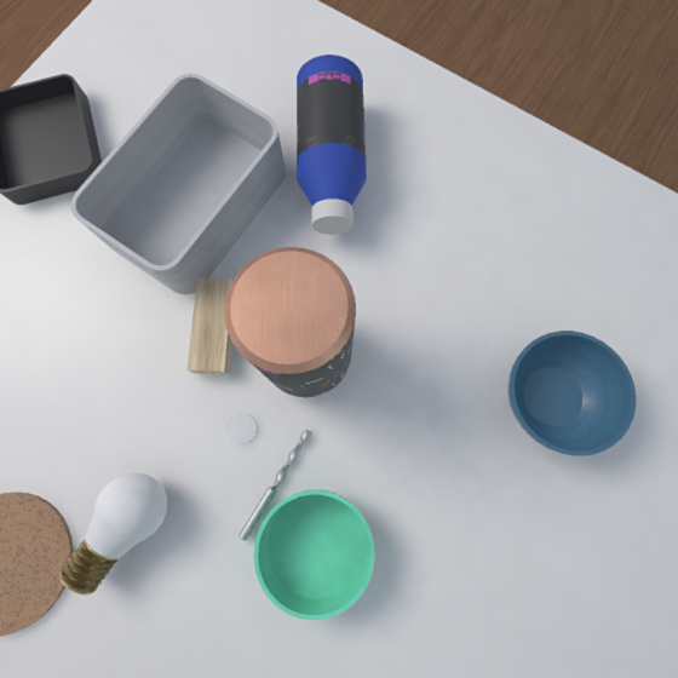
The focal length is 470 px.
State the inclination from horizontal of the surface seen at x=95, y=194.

around 90°

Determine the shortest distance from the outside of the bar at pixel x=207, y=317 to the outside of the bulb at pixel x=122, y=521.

around 7.4 centimetres

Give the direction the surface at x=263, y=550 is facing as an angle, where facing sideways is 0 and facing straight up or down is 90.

around 8°

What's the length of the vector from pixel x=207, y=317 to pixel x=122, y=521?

around 14.2 centimetres

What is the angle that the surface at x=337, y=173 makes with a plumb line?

around 60°

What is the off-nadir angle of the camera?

around 13°

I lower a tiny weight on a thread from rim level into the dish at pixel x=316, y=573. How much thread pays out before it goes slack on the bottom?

around 2.5 centimetres

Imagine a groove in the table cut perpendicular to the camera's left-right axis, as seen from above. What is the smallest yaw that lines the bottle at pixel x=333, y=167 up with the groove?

around 0°

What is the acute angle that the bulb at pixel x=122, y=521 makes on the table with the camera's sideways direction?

around 56°

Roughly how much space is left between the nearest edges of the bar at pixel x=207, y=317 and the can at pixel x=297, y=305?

around 2.3 centimetres

